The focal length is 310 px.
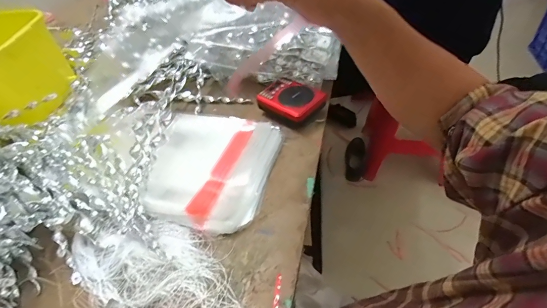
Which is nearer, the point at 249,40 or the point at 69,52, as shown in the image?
the point at 249,40

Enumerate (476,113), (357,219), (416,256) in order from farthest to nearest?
(357,219) → (416,256) → (476,113)

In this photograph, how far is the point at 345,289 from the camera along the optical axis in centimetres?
111.7

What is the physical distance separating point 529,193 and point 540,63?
2608 millimetres

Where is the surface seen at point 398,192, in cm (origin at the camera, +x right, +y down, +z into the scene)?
(54.4, 16.6, 134.5)

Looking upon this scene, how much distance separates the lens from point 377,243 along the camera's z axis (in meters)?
1.26

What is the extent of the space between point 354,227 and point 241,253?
979 mm

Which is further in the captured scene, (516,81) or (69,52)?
(516,81)

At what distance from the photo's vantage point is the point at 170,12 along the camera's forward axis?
101.2 cm

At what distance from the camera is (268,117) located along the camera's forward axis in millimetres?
659

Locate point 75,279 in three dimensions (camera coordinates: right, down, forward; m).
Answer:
(-0.279, 0.178, 0.440)

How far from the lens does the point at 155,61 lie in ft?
2.73

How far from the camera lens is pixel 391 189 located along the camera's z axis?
1.37m

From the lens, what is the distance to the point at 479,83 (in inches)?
13.02

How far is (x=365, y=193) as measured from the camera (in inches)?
55.08

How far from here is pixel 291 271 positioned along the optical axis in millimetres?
413

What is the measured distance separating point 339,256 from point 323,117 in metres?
0.77

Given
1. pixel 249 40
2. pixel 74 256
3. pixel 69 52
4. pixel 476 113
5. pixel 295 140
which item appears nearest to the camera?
pixel 476 113

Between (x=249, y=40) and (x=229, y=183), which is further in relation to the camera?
(x=249, y=40)

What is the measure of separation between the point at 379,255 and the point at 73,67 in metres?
1.22

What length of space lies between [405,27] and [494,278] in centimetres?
23.8

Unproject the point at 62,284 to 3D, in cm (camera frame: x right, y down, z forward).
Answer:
(-30.1, 18.7, 44.6)

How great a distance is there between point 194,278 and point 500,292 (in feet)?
1.12
